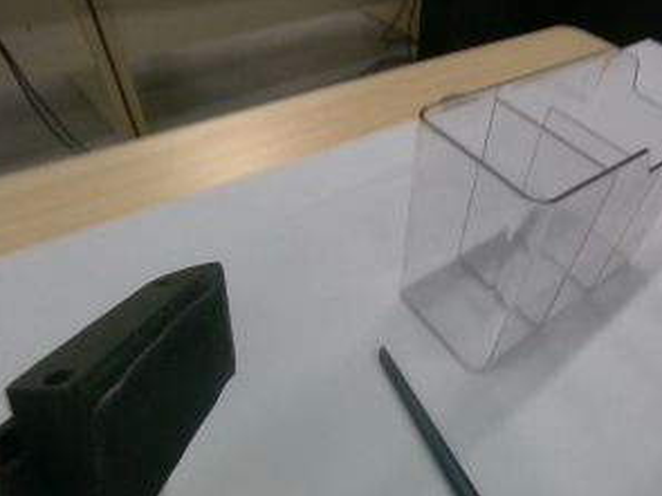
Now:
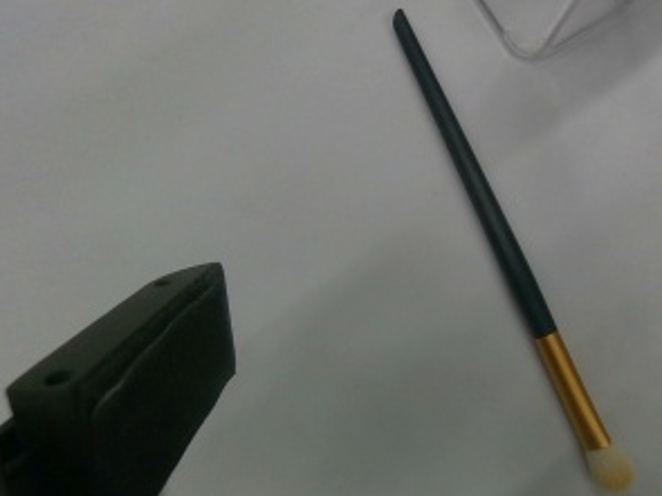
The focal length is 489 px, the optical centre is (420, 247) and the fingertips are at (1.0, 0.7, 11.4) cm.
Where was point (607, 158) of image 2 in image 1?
[553, 441]
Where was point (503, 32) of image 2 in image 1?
[457, 355]
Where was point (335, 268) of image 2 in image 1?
out of view
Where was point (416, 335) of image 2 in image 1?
out of view
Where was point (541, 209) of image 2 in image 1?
[511, 490]
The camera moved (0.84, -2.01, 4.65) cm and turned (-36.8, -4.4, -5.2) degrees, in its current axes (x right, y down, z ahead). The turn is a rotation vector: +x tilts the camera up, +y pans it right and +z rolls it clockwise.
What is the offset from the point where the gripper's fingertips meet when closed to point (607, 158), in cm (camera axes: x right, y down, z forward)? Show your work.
In image 1: (553, 441)
Lens distortion: small, but the parallax is too slight for a reliable depth
Depth by eye: about 15.7 cm
Right of the camera = (x - centre x) * depth / focal length = (607 - 420) * 15.7 / 489 = 6.0 cm
Down from the camera = (y - centre y) * depth / focal length = (158 - 247) * 15.7 / 489 = -2.9 cm
Offset = (right, down, depth) - fingertips = (6.0, -2.9, 15.7) - (1.0, 0.7, 11.4) = (5.0, -3.6, 4.3) cm
Would the fingertips close on that exact spot? no
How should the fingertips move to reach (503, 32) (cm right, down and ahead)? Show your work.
In image 1: (457, 355)
Lens distortion: small
With the camera's turn undone = (457, 355) rotated by (36.8, 4.4, 5.2) degrees = (505, 31)
Parallax in x = 505 - 503 = 2 px, too small to triangulate
Depth by eye: about 15.7 cm
Right of the camera = (x - centre x) * depth / focal length = (503 - 420) * 15.7 / 489 = 2.7 cm
Down from the camera = (y - centre y) * depth / focal length = (32 - 247) * 15.7 / 489 = -6.9 cm
Offset = (right, down, depth) - fingertips = (2.7, -6.9, 15.7) - (1.0, 0.7, 11.4) = (1.7, -7.6, 4.3) cm
Would the fingertips close on that exact spot? no
